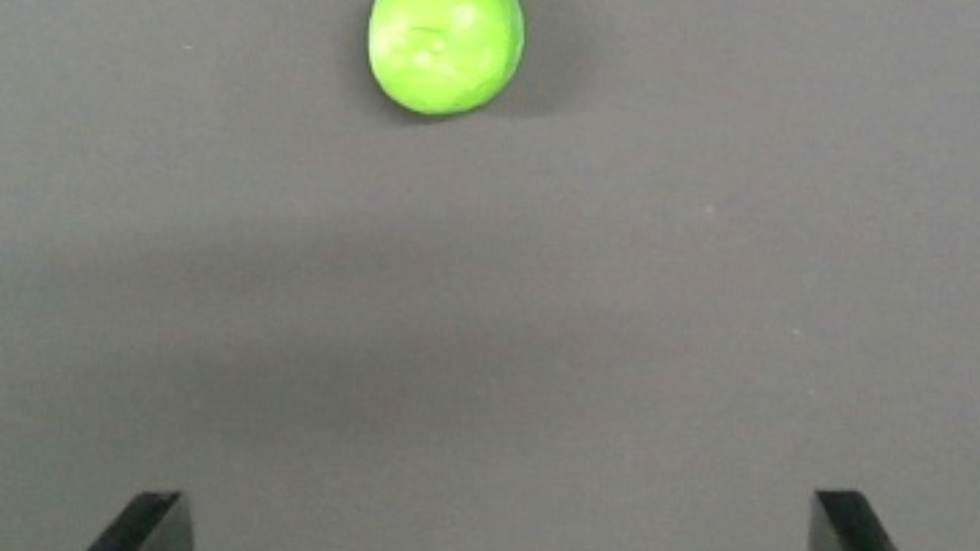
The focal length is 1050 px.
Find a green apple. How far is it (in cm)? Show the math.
Pixel: (446, 39)
Endpoints: (367, 36), (525, 36)
Size in the image = 525 - 367 = 158 px
True size ≈ 7.5 cm
Distance = focal length · true size / size in the image = 1050 · 7.5 / 158 = 49.8 cm
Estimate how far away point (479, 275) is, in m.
0.58
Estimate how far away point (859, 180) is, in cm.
56.9
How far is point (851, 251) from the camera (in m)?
0.58
